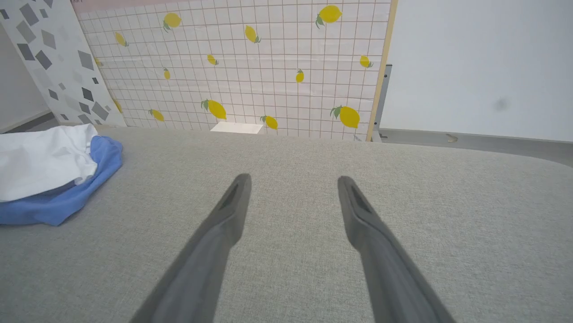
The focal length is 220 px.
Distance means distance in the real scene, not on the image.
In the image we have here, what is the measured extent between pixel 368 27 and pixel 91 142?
2.667 ft

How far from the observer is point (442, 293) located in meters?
0.191

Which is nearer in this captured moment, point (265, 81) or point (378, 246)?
point (378, 246)

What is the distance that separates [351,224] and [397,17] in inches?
39.79

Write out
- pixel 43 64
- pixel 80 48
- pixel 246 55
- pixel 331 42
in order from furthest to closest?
pixel 43 64
pixel 80 48
pixel 246 55
pixel 331 42

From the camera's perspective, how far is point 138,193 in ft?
1.011

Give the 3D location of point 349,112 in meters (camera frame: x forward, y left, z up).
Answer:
(0.888, -0.252, 0.193)

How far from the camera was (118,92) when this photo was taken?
1.079m

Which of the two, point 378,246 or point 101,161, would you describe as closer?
point 378,246

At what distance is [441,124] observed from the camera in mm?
1018

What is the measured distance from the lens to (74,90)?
1.131m

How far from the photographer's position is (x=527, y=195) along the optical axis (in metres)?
0.293

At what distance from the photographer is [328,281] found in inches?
7.98

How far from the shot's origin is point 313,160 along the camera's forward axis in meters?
0.366

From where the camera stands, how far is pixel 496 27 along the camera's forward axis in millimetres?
776

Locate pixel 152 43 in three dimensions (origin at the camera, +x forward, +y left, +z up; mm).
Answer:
(900, 559, 486)

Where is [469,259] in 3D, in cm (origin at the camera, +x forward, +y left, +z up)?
(21.5, -18.3, -9.9)

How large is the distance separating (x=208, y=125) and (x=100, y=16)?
61.5 centimetres

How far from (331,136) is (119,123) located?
1.150m

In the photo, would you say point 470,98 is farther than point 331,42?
Yes

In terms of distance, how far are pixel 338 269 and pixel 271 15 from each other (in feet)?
2.697

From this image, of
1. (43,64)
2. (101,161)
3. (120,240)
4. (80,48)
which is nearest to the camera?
(120,240)

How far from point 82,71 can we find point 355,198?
1.479 m
